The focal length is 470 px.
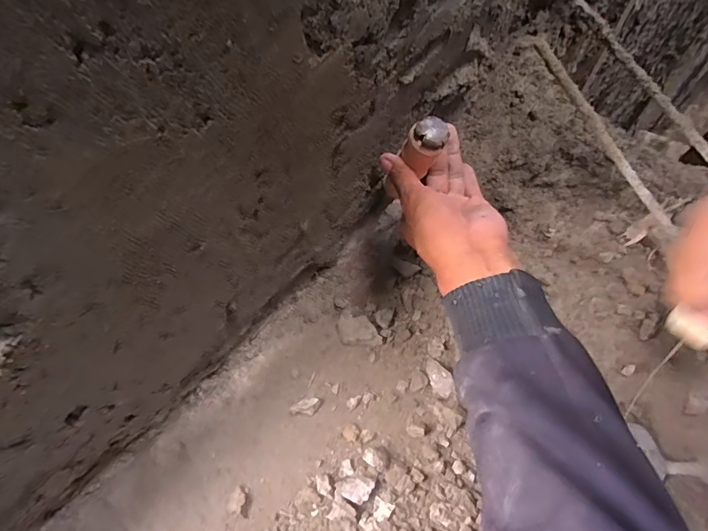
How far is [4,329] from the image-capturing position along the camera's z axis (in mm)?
253

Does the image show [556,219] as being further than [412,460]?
Yes

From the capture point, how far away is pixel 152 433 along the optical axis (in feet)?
1.555

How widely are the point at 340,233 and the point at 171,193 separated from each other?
0.234 metres

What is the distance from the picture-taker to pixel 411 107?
41.6 cm

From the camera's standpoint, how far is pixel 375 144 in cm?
41.4

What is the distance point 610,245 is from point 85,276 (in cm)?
50.7

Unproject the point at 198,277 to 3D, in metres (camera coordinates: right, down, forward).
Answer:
(-0.113, 0.009, 0.345)

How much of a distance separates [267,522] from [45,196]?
37.2cm

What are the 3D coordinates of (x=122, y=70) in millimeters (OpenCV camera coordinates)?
(-97, -82, 199)

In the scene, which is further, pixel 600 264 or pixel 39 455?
pixel 600 264

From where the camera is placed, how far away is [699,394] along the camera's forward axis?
462 millimetres

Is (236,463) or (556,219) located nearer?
(236,463)

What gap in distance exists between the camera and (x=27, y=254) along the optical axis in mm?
228

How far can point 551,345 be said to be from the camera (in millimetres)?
295

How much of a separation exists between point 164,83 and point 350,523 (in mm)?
379

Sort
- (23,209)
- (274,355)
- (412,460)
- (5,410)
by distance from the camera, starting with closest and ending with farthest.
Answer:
(23,209)
(5,410)
(412,460)
(274,355)

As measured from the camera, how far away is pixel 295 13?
0.245m

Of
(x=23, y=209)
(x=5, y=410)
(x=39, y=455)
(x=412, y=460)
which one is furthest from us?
(x=412, y=460)

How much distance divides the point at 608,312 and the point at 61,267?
1.636ft

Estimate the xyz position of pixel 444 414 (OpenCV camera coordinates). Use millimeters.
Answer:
(89, 147, 464)

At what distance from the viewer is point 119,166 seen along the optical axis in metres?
0.231

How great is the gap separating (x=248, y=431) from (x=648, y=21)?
1067 mm
